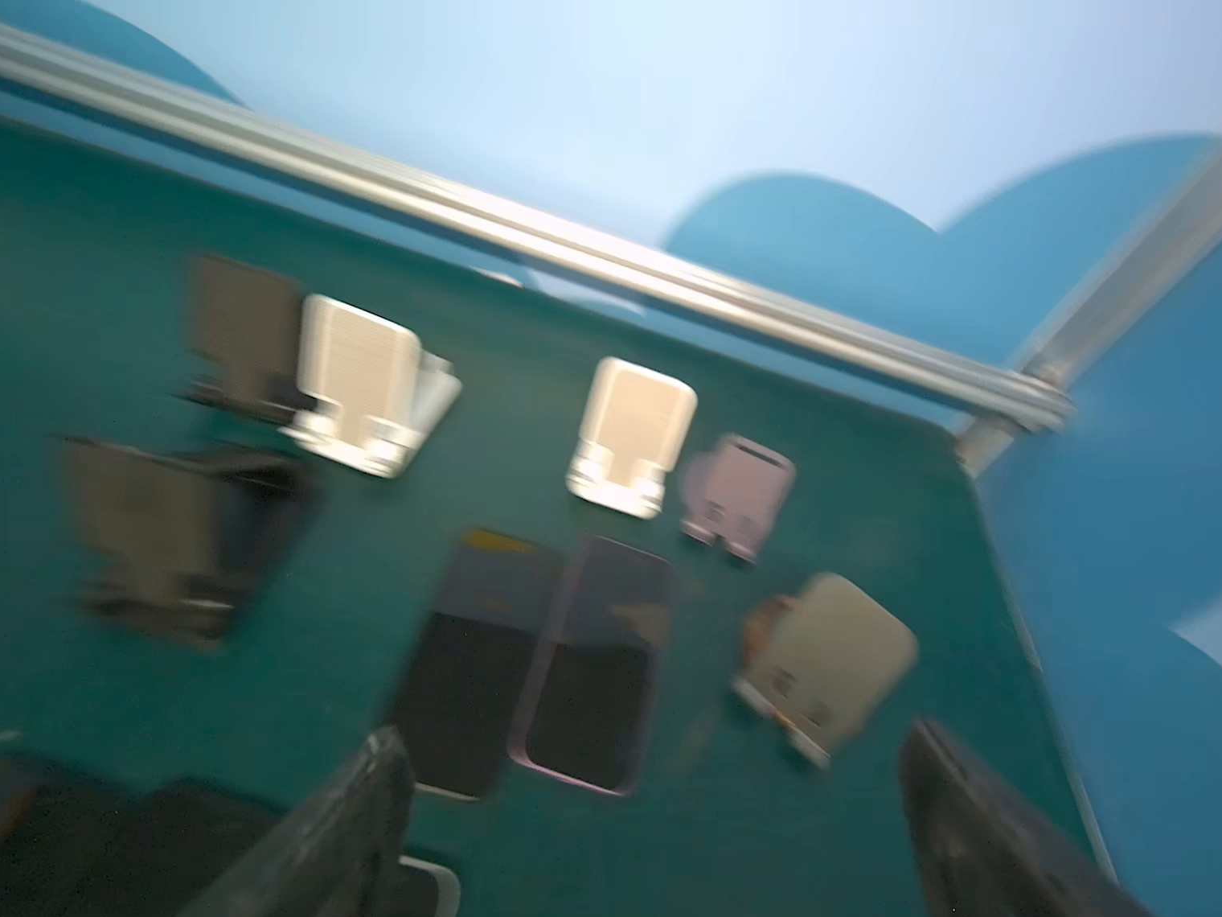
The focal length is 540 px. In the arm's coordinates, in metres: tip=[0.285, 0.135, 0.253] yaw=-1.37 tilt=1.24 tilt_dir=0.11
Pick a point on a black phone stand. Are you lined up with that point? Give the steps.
Black phone stand: pixel (193, 524)
Where the gripper would land, going straight down: (511, 916)
Gap right in the image: about -0.194 m
Gap up in the image: about 0.144 m
Image right, in the arm's axes = (cos(yaw), sin(yaw)) = (cos(-1.37), sin(-1.37)) = (0.199, -0.980)
Image up, in the arm's axes = (-sin(yaw), cos(yaw)) = (0.980, 0.199)
Move = gap right * image right + gap up * image up = -0.194 * (0.199, -0.980) + 0.144 * (0.980, 0.199) = (0.103, 0.219) m
Target = tip + move = (0.285, 0.135) + (0.103, 0.219) = (0.388, 0.354) m
Length of the move = sqrt(0.103^2 + 0.219^2) = 0.242 m
Lined up (within 0.02 m)? 0.242 >= 0.02, so no
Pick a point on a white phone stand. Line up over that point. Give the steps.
White phone stand: pixel (386, 390)
Where the gripper would land, going straight down: (511, 916)
Gap right in the image: about -0.129 m
Gap up in the image: about 0.250 m
Image right, in the arm's axes = (cos(yaw), sin(yaw)) = (cos(-1.37), sin(-1.37)) = (0.199, -0.980)
Image up, in the arm's axes = (-sin(yaw), cos(yaw)) = (0.980, 0.199)
Move = gap right * image right + gap up * image up = -0.129 * (0.199, -0.980) + 0.250 * (0.980, 0.199) = (0.219, 0.176) m
Target = tip + move = (0.285, 0.135) + (0.219, 0.176) = (0.504, 0.311) m
Length of the move = sqrt(0.219^2 + 0.176^2) = 0.281 m
Lined up to begin with (within 0.02 m)? 0.281 >= 0.02, so no
